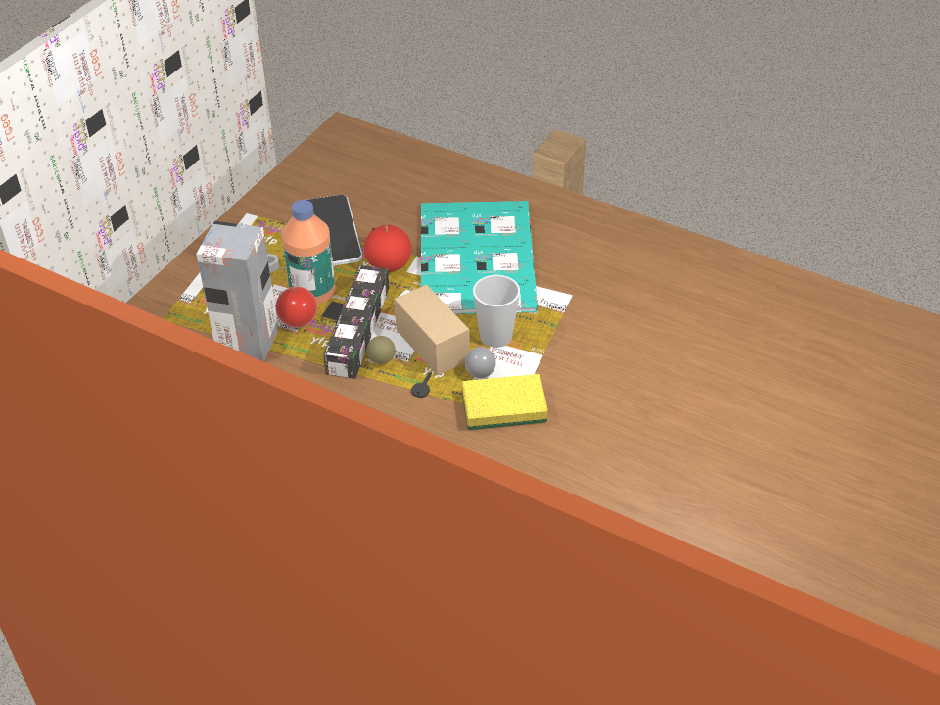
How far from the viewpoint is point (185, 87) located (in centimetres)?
214.8

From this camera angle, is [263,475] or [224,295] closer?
[263,475]

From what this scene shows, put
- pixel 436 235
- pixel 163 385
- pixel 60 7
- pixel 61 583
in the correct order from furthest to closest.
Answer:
1. pixel 60 7
2. pixel 436 235
3. pixel 61 583
4. pixel 163 385

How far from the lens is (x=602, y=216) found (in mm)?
2074

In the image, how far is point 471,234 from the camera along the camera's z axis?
6.660 feet

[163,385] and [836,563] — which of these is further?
[836,563]

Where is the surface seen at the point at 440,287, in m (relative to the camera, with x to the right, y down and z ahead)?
(-0.044, -0.096, 1.945)

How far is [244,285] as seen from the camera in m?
1.751

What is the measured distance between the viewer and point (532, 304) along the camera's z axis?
6.294 ft

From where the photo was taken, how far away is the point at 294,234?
6.096 ft

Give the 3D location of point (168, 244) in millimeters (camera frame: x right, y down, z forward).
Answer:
(-514, -185, 2259)

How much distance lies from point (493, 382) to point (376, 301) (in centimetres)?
22.4

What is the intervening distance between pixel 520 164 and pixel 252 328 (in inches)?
79.94

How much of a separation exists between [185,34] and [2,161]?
1.323ft

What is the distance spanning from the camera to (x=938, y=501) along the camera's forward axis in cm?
167.0

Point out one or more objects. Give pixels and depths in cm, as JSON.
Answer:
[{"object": "ball", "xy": [381, 350], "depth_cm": 182.0}]

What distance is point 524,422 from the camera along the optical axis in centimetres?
176.3

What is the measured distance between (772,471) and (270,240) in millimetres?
838
